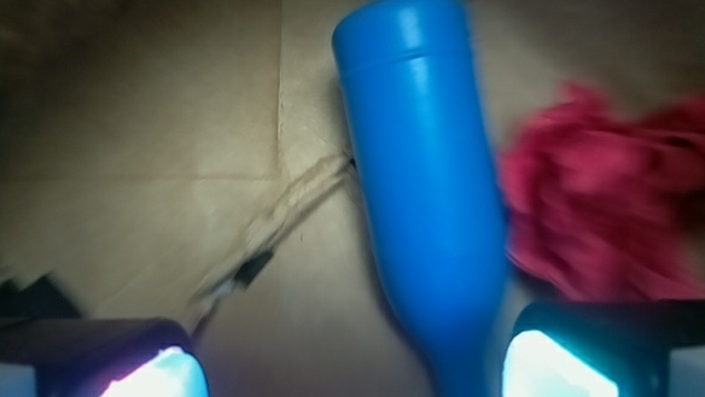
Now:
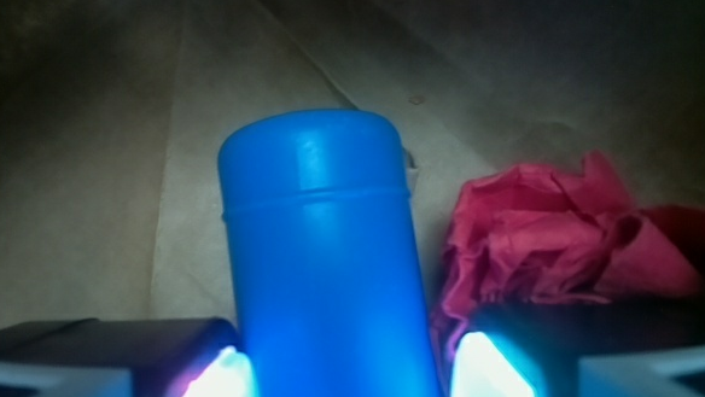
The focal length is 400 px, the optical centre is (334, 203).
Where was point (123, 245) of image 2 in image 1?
[254, 103]
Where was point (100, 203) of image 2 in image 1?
[232, 74]
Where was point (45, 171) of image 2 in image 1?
[182, 52]
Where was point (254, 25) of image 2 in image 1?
out of view
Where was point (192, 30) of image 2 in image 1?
out of view
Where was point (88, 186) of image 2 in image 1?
[221, 62]
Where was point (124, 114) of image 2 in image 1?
[244, 7]
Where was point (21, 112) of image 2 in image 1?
[154, 8]
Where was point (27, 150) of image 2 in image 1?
[164, 36]
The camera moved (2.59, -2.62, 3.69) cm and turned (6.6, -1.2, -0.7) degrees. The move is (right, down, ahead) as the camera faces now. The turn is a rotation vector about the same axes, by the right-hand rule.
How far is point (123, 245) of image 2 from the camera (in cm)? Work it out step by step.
Match in image 1: (254, 103)
Lens distortion: small
With the camera's turn undone = (254, 103) rotated by (-6.6, 1.2, 0.7) degrees = (265, 150)
Shift in x = 265 − 123 = 142 px
Pixels from centre = 265 − 334 = -69 px
Depth = (focal length × move right − pixels from centre × move ahead) ÷ shift = (400 × 2.59 − (-69) × 3.69) ÷ 142 = (1036 − (-254.61)) ÷ 142 = 1290.61 ÷ 142 = 9.1 cm
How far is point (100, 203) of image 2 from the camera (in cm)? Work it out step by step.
Match in image 1: (232, 74)
Lens distortion: small
With the camera's turn undone = (232, 74) rotated by (-6.6, 1.2, 0.7) degrees = (245, 123)
Shift in x = 245 − 100 = 145 px
Pixels from centre = 245 − 334 = -89 px
Depth = (focal length × move right − pixels from centre × move ahead) ÷ shift = (400 × 2.59 − (-89) × 3.69) ÷ 145 = (1036 − (-328.41)) ÷ 145 = 1364.41 ÷ 145 = 9.4 cm
